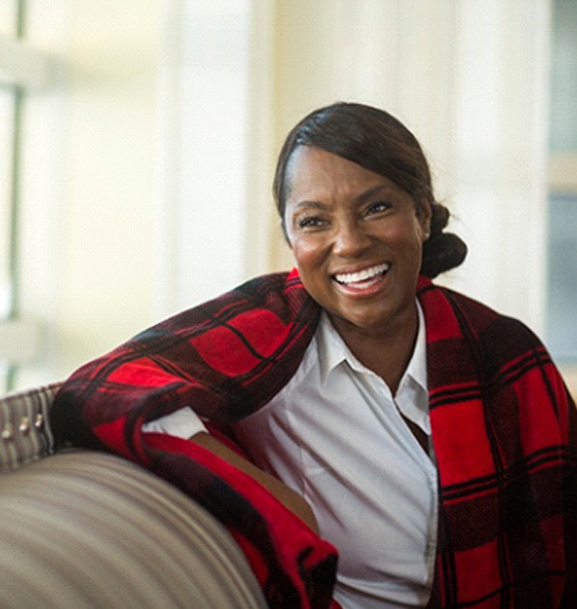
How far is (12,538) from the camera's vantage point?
592 mm

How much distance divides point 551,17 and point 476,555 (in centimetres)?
166

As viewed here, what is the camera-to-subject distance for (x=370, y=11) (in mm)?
2238

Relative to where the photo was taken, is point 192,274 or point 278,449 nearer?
point 278,449

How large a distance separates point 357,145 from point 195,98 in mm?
1140

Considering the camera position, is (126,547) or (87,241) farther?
(87,241)

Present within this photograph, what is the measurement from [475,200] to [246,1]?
0.76m

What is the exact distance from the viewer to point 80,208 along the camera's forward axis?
228cm

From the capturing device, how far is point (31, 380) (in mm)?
2330

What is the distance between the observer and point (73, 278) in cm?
229

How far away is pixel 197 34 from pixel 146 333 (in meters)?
1.36

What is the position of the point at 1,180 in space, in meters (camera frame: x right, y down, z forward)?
(-0.76, -0.33, 2.37)

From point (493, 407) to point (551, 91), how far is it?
4.79ft

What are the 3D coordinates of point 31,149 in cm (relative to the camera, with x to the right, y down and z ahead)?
(-67, -41, 234)

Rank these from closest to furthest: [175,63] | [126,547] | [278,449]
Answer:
[126,547] → [278,449] → [175,63]

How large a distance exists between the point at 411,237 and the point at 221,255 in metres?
1.06

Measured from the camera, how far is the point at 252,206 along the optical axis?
2.24m

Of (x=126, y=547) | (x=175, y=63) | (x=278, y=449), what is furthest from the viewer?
(x=175, y=63)

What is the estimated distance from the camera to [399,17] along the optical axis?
2.24 metres

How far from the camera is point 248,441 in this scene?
119cm

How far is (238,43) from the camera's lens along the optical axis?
2230 mm

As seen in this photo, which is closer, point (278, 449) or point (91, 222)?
point (278, 449)

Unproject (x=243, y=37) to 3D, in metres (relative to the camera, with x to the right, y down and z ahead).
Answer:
(-0.11, -0.67, 2.23)
